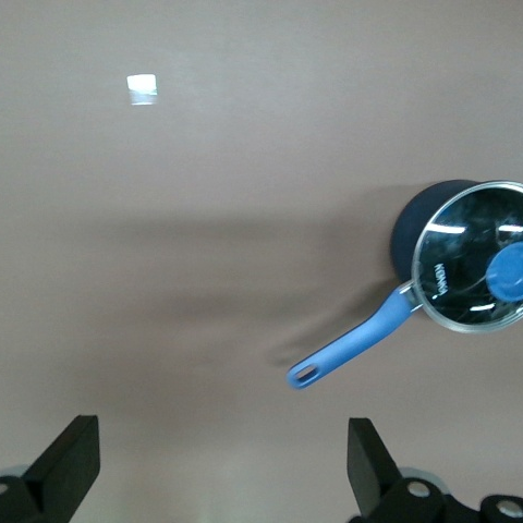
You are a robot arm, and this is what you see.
The lateral and vertical move bringing the gripper in line with the pot at (477,256) is 9.7 inches right and 1.9 inches up.
The range from the camera to the pot at (477,256) is 17.3 inches.
